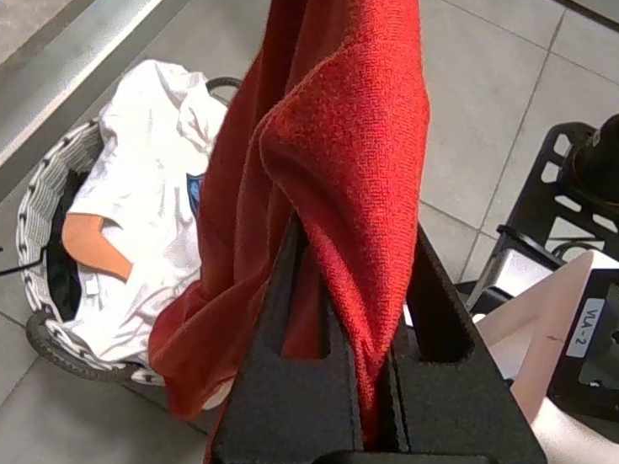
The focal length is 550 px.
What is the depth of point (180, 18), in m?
1.317
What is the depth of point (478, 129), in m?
1.296
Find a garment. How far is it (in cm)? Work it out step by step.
Location: (162, 114)
Endpoints: (109, 367), (168, 64)
Span in the image = sqrt((168 - 109)^2 + (367 - 64)^2) = 309 px
True span ≈ 41.3 cm
Depth = focal length * true span / span in the image = 550 * 41.3 / 309 = 73.5 cm
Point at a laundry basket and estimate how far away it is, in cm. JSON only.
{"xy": [73, 154], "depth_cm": 74.2}
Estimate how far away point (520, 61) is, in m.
1.415
